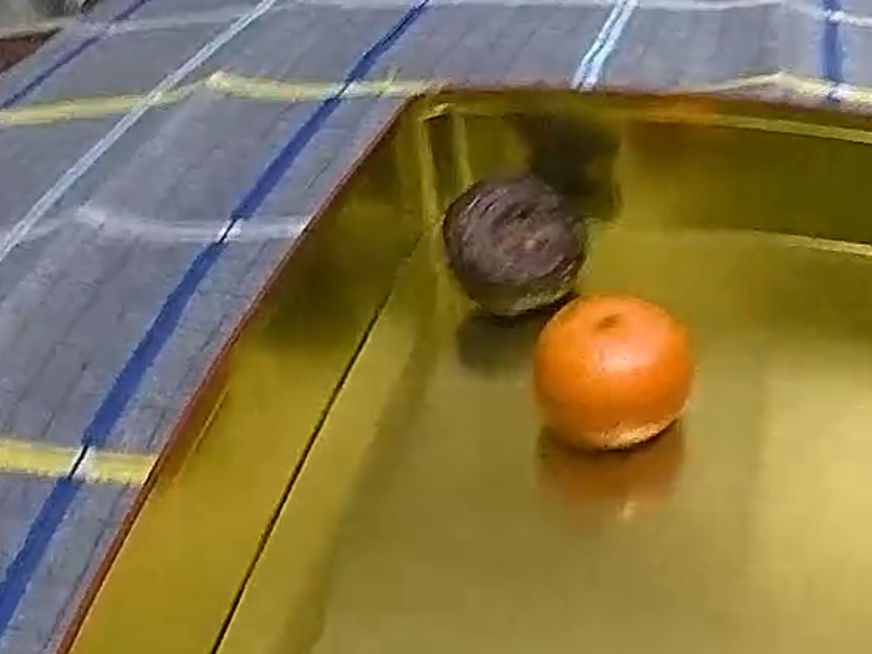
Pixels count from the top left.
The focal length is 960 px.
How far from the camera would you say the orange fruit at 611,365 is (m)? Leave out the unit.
0.217
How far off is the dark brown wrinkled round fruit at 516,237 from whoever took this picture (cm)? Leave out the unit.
25.7
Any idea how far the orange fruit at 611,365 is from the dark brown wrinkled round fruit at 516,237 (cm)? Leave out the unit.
6.0
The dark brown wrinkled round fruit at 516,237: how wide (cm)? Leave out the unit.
3.9
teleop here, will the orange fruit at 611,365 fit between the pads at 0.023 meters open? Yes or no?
No.
